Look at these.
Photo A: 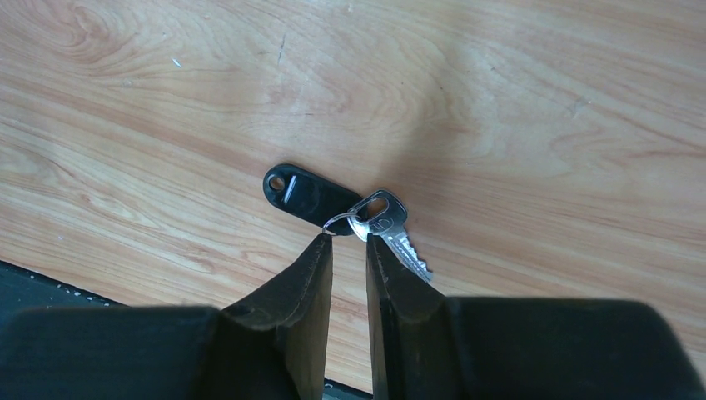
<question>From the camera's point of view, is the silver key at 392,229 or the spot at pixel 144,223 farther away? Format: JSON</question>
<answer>{"result": "spot at pixel 144,223"}</answer>
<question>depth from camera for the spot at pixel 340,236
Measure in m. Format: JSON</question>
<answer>{"result_m": 0.169}</answer>
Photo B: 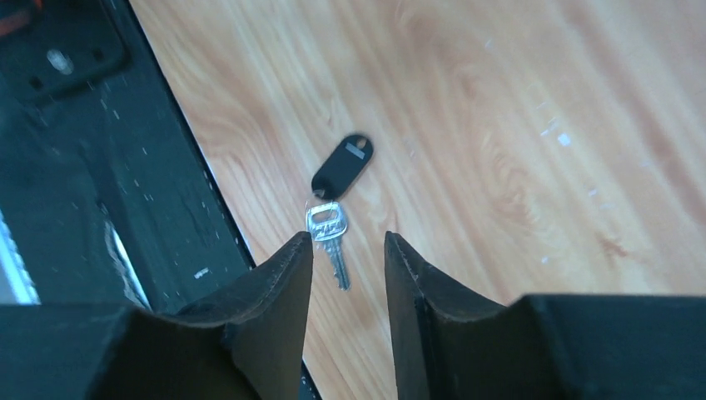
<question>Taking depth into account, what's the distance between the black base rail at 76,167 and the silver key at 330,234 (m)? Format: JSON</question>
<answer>{"result_m": 0.161}</answer>
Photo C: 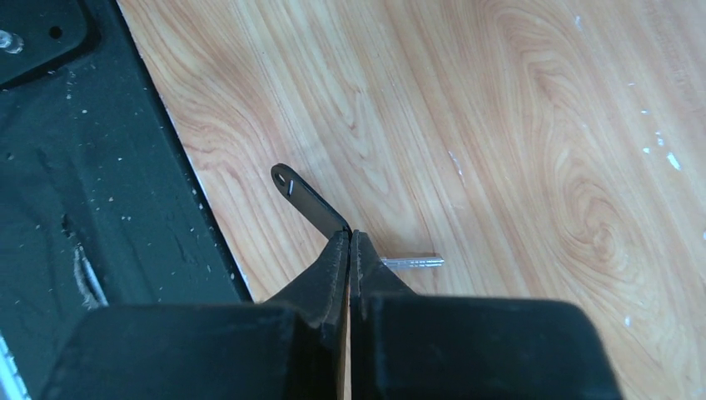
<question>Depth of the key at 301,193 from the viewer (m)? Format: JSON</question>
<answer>{"result_m": 0.162}</answer>
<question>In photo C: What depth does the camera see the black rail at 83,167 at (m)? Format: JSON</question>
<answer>{"result_m": 0.175}</answer>
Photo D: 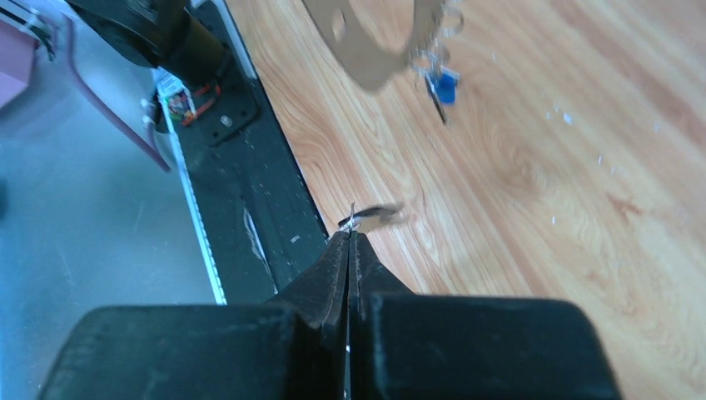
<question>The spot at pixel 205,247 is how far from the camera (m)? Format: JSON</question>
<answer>{"result_m": 0.363}</answer>
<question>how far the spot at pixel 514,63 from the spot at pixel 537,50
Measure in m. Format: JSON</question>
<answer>{"result_m": 0.020}</answer>
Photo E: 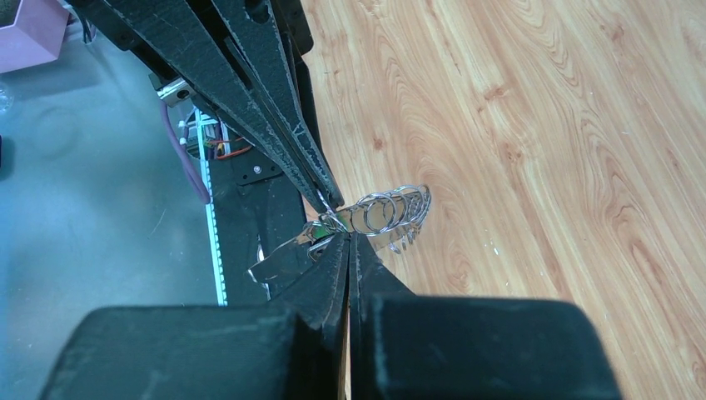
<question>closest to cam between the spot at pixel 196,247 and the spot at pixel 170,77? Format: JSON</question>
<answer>{"result": "spot at pixel 170,77"}</answer>
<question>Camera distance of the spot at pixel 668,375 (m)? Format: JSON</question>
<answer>{"result_m": 0.361}</answer>
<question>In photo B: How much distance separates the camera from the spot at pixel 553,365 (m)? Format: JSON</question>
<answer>{"result_m": 0.031}</answer>
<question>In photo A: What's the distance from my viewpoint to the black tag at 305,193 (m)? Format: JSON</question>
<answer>{"result_m": 0.158}</answer>
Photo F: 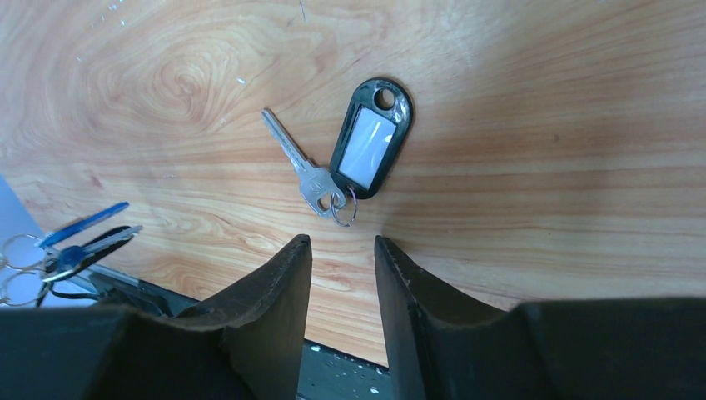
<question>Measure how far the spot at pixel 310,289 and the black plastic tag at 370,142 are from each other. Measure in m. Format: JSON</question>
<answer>{"result_m": 0.106}</answer>
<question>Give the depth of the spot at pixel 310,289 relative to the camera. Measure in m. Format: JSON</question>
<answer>{"result_m": 0.199}</answer>
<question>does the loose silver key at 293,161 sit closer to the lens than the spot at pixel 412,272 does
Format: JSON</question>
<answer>{"result": false}</answer>
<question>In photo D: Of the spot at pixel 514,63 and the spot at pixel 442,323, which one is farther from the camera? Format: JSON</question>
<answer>{"result": "spot at pixel 514,63"}</answer>
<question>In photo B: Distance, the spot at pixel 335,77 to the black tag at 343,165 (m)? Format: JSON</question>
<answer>{"result_m": 0.059}</answer>
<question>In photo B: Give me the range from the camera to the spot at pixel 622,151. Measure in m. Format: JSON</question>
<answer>{"result_m": 0.231}</answer>
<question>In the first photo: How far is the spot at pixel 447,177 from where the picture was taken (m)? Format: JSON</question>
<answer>{"result_m": 0.145}</answer>
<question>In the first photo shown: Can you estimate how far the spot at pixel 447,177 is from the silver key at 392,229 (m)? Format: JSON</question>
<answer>{"result_m": 0.033}</answer>
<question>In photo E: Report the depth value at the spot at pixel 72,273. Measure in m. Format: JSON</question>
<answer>{"result_m": 0.486}</answer>
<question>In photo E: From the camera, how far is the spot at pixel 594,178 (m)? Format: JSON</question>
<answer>{"result_m": 0.425}</answer>
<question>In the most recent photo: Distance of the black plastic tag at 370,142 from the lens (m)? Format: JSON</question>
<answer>{"result_m": 0.125}</answer>
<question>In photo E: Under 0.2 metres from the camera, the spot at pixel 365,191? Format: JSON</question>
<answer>{"result": false}</answer>
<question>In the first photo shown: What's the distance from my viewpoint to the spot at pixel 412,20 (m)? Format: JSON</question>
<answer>{"result_m": 0.122}</answer>
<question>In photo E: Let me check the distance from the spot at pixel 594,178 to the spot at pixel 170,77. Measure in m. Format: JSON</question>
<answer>{"result_m": 0.459}</answer>
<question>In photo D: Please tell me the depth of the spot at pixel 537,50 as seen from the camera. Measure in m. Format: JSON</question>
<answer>{"result_m": 0.287}</answer>
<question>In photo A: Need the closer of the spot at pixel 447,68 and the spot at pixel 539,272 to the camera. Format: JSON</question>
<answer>{"result": "spot at pixel 447,68"}</answer>
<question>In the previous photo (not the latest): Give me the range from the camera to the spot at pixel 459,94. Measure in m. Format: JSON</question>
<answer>{"result_m": 0.480}</answer>
